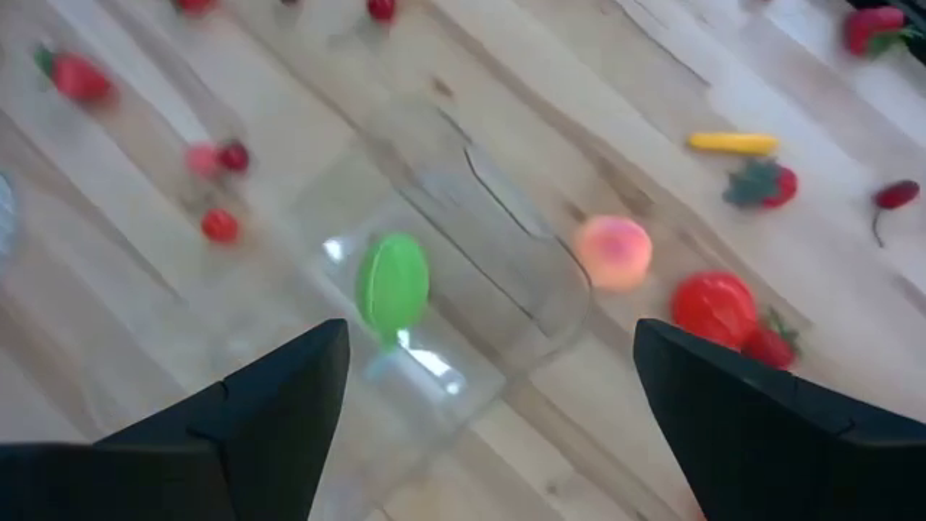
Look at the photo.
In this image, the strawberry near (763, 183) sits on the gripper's right.
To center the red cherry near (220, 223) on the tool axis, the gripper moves 188 millimetres to the left and 42 millimetres down.
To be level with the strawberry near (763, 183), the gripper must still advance 240 millimetres.
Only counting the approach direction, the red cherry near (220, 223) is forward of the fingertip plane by 240 millimetres.
